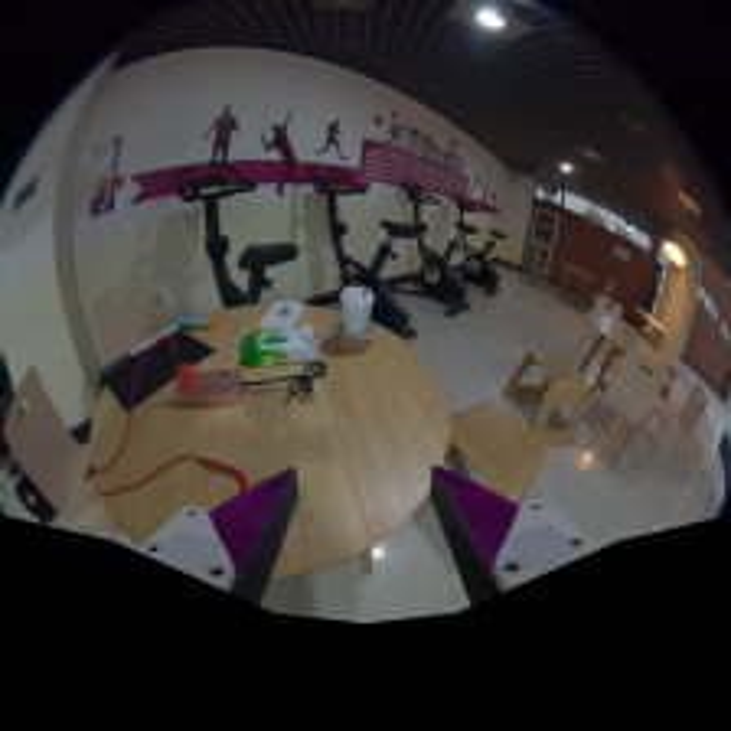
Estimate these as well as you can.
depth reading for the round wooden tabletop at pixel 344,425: 21.7 inches.
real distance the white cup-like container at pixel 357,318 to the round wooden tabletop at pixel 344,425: 12.4 inches.
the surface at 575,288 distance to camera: 225.7 inches.
